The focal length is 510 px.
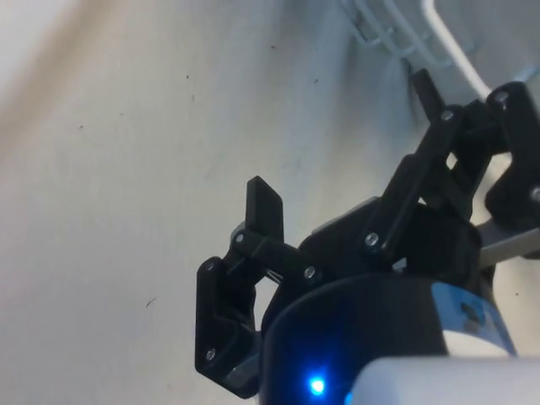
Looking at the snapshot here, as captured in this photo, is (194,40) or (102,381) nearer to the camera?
(194,40)

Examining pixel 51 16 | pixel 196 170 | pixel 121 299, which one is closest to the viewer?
pixel 51 16

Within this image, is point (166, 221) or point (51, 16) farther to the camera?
point (166, 221)

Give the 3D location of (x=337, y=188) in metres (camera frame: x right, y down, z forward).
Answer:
(0.073, -0.026, 0.568)

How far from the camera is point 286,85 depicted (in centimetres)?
51.9

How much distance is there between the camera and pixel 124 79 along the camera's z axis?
1.664 feet

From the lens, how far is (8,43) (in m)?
0.487

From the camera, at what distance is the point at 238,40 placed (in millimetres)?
499

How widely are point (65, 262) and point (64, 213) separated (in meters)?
0.061

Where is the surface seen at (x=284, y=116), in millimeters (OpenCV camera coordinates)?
(13, -99, 532)

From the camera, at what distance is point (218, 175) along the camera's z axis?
55.4cm

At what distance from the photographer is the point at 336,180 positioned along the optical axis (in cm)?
56.4

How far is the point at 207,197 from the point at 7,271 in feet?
0.788

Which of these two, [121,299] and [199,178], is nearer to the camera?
[199,178]

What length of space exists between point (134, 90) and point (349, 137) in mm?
225

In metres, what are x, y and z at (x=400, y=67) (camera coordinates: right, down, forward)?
(0.129, -0.145, 0.519)

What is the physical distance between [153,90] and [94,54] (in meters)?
0.063

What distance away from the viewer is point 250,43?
0.501 meters

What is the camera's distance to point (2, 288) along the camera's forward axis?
586 millimetres

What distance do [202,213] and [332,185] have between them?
0.481ft

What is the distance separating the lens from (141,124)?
20.70 inches

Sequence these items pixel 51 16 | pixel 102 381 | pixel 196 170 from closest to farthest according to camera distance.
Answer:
pixel 51 16, pixel 196 170, pixel 102 381

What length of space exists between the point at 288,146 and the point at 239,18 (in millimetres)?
135
